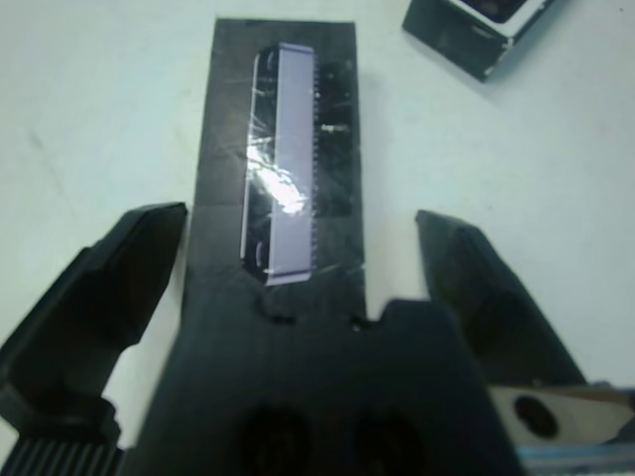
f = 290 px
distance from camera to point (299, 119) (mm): 103
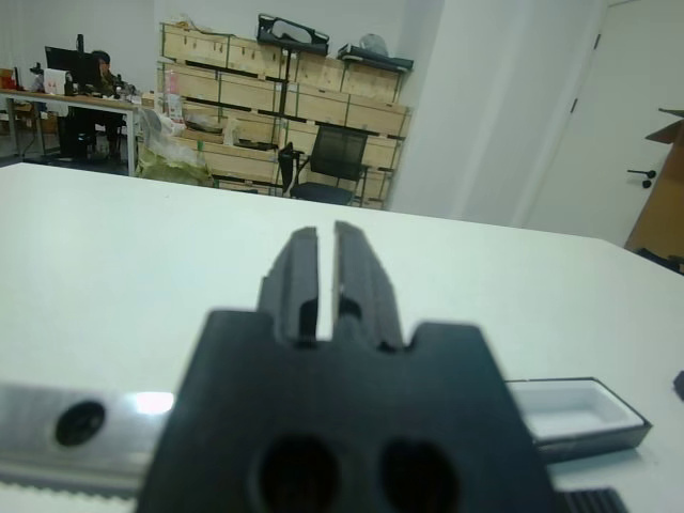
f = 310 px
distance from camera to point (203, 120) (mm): 3005
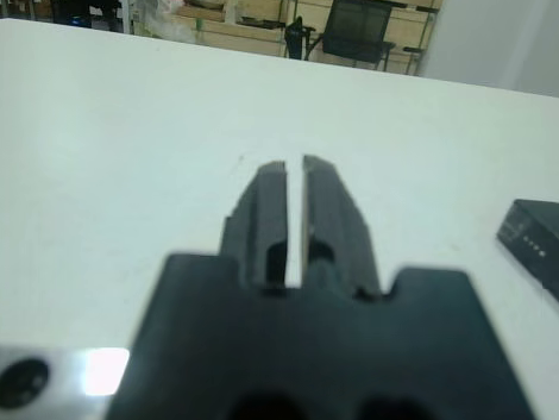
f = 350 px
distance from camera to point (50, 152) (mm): 246
